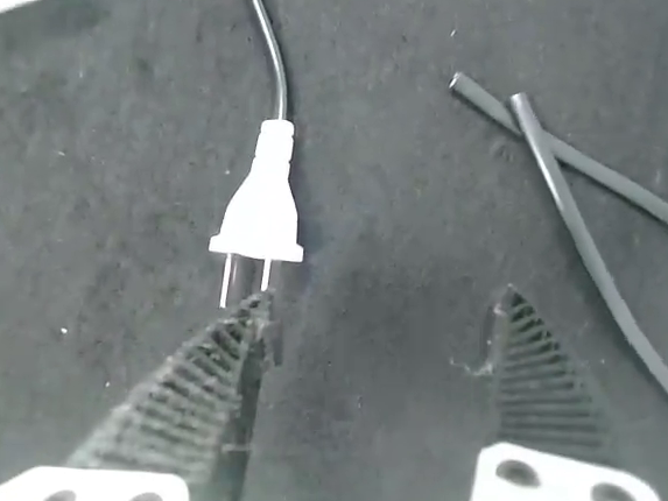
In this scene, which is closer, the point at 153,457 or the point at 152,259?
the point at 153,457

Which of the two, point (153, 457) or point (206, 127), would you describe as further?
point (206, 127)

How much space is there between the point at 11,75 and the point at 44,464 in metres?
0.112

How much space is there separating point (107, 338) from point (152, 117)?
0.213 feet

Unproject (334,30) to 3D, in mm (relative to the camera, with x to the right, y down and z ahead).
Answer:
(0, -62, 148)

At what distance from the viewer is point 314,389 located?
159 mm

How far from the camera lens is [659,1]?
15.2 cm

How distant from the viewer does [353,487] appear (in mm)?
162

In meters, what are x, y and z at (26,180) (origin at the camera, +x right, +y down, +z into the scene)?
(-0.086, -0.020, 0.148)

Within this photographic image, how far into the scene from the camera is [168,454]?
0.271 feet

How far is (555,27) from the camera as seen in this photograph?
0.151m

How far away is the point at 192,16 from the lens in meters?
0.145

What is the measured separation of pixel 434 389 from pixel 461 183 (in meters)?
0.062

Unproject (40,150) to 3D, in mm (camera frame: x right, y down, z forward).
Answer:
(-82, -28, 147)

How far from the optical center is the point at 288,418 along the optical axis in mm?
159

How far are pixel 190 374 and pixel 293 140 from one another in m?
0.077

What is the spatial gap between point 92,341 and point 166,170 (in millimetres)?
54

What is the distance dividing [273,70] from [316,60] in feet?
0.041

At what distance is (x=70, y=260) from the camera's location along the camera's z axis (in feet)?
0.495

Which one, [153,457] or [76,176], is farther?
[76,176]

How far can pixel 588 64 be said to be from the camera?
0.502 feet
